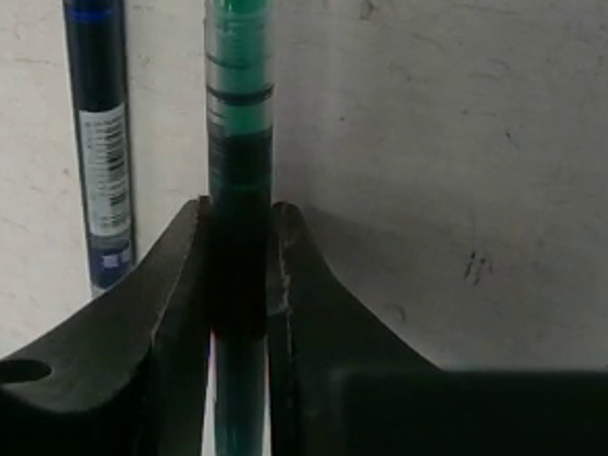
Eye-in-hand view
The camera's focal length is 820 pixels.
[request] the spot at [606, 209] vs the spot at [363, 238], which is further away
[reply] The spot at [363, 238]
[request] Calculate the distance from the spot at [363, 238] to the spot at [221, 178].
[reply] Roughly 2.9 cm
[request] How far is the spot at [507, 311] from where the picture was taken?
[reply] Roughly 13.5 cm
[request] How far is the spot at [100, 51] from me, looking through this camera?
[reply] Roughly 14.4 cm
[request] Tell me if the spot at [561, 246] is beyond 8.7 cm from the camera. Reply YES or NO.
[reply] YES
